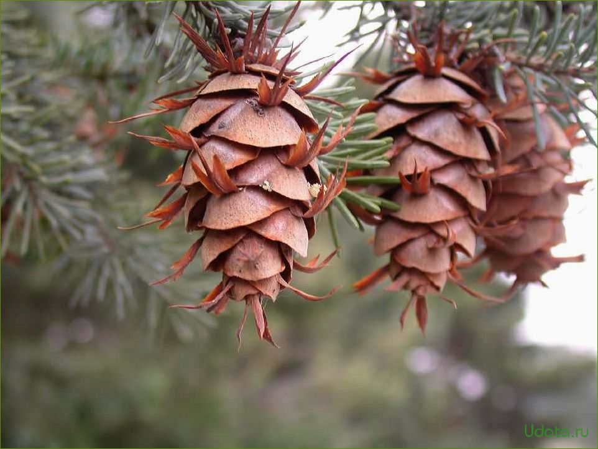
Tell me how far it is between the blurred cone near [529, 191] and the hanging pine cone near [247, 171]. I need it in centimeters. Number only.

8.5

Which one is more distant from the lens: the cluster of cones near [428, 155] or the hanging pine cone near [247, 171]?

cluster of cones

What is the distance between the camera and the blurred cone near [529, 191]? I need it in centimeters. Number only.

21.9

